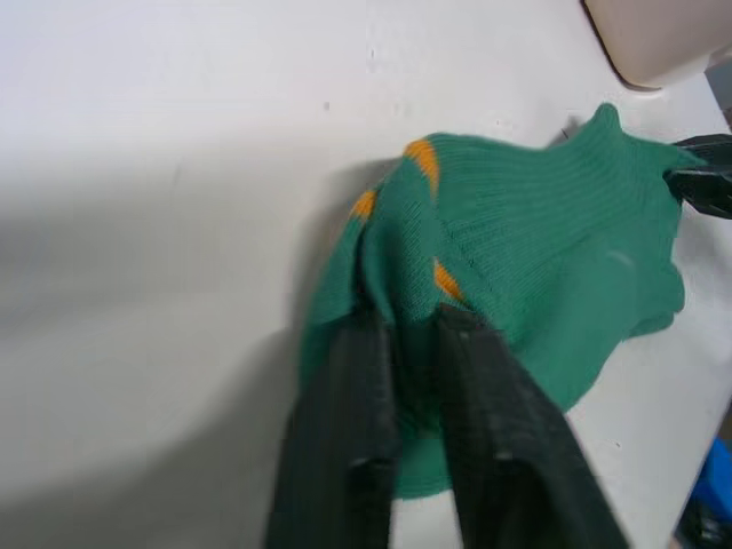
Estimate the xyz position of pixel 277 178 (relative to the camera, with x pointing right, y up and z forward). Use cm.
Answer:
(-2.1, 2.3, 10.8)

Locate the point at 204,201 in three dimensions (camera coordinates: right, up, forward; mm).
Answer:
(-35, 15, 96)

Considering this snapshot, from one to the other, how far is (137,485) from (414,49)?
0.516 ft

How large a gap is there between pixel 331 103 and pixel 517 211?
0.215 ft

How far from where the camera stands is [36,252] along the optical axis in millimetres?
76

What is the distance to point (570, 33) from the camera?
280 millimetres

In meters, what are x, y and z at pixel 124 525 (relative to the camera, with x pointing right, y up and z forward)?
(-0.039, -0.041, 0.072)

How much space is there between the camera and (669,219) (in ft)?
0.76

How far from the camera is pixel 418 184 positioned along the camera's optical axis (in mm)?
103

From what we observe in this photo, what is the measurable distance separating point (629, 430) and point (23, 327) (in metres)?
0.19

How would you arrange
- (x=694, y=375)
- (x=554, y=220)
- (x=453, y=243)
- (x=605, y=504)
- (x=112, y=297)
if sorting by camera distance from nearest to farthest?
(x=605, y=504) → (x=112, y=297) → (x=453, y=243) → (x=554, y=220) → (x=694, y=375)

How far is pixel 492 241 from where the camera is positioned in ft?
0.42

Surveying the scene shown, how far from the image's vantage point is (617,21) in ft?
0.94

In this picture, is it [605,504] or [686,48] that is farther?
[686,48]

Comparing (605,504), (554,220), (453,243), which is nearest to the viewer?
(605,504)

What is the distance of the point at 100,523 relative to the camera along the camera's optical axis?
0.07 meters

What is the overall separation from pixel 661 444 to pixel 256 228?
18.6cm

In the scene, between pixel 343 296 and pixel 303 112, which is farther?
pixel 303 112

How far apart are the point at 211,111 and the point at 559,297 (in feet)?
0.38

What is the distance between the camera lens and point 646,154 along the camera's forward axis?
0.741 feet

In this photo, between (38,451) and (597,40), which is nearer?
(38,451)

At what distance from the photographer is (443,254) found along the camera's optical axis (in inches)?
4.48
